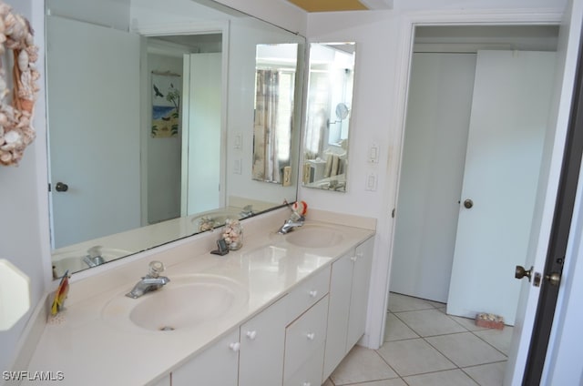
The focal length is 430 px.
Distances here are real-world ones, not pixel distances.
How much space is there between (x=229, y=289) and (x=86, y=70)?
94cm

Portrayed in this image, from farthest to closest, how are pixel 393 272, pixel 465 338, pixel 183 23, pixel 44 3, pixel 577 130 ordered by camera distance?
pixel 393 272 > pixel 465 338 > pixel 183 23 > pixel 577 130 > pixel 44 3

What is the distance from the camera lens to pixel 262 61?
2514 mm

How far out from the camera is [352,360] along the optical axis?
106 inches

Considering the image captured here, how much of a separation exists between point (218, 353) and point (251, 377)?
0.96 ft

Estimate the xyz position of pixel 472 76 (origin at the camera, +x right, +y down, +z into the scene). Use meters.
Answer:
(1.39, -0.89, 3.29)

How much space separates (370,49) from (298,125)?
2.16 ft

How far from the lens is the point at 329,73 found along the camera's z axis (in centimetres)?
273

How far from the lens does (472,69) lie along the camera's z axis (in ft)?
10.8

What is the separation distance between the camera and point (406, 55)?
2.51 meters

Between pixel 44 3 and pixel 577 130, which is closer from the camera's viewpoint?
pixel 44 3

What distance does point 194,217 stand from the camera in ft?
6.75

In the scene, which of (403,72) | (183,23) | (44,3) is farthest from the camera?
(403,72)

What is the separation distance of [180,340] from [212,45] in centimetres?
145

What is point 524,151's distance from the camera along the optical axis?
3102mm

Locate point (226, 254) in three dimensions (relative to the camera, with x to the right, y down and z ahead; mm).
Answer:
(-308, 291, 2023)

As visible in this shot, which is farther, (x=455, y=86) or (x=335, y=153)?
(x=455, y=86)

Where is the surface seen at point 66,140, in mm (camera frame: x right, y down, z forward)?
(-756, -176, 1436)

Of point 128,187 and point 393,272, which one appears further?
point 393,272

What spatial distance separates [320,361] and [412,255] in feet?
5.67

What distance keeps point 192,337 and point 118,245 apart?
578mm

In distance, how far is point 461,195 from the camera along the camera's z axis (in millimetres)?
3316

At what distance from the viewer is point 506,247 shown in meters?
3.23
